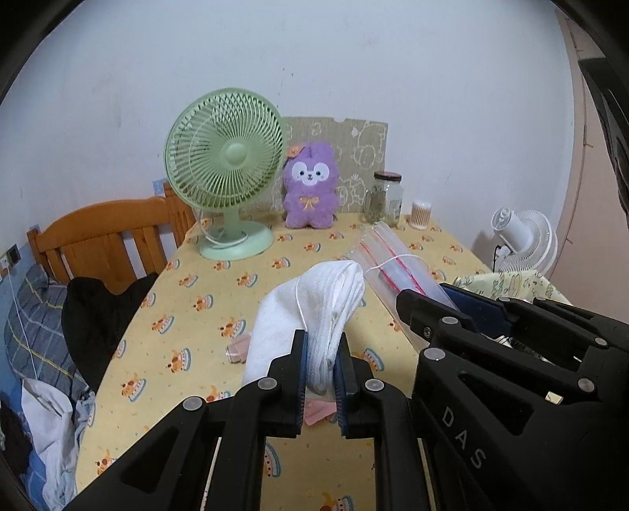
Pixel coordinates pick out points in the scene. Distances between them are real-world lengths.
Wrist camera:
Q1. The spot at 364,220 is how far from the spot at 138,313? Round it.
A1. 0.59 metres.

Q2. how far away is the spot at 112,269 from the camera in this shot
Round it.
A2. 0.65 metres.

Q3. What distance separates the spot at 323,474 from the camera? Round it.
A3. 0.16 metres.

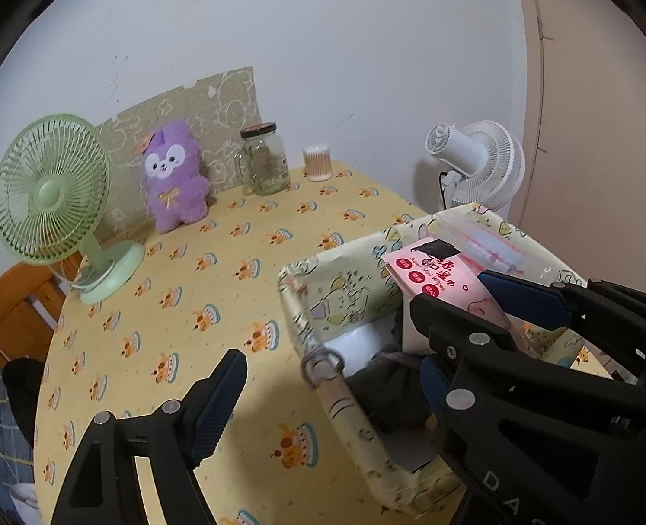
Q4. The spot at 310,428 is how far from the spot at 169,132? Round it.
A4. 0.56 metres.

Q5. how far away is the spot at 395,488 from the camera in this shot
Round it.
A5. 0.07 metres.

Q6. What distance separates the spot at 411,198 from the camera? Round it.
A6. 0.83 metres.

